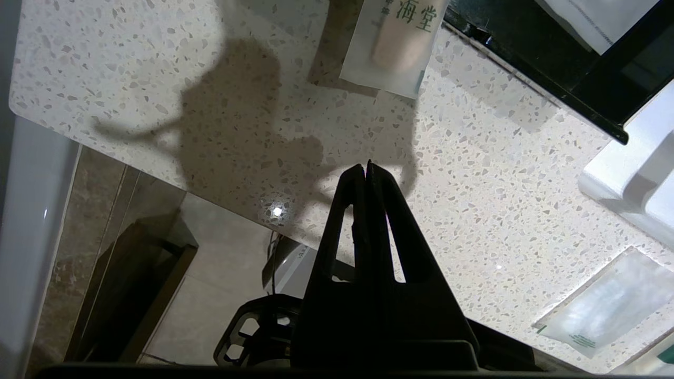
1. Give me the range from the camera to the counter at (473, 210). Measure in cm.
about 23.1 centimeters
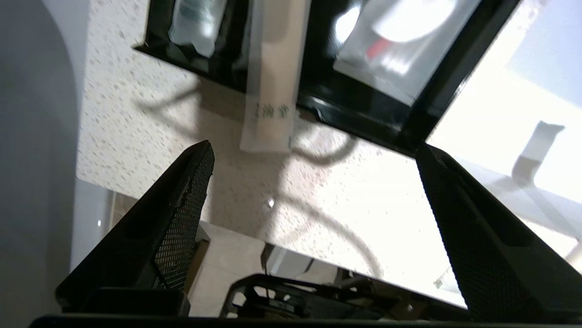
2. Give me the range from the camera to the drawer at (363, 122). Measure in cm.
about 23.0 centimeters
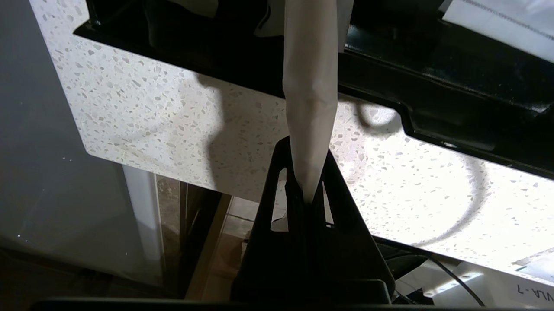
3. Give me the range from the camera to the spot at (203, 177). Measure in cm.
about 24.0 centimeters
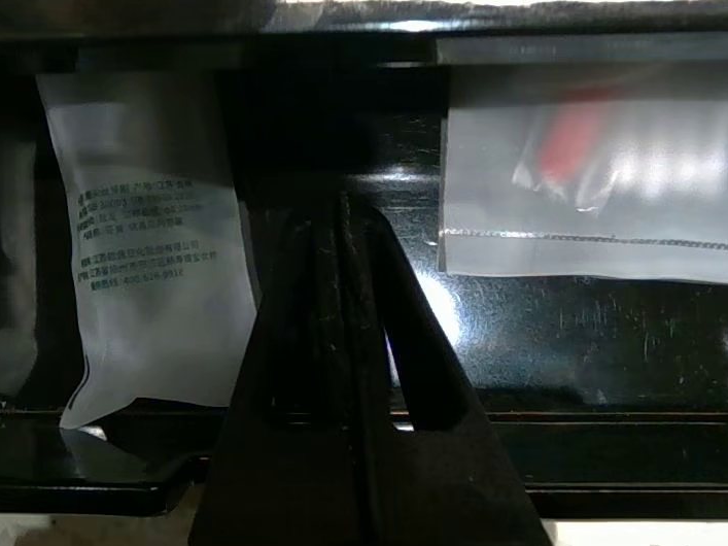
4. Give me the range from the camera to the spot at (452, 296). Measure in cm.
about 13.8 centimeters
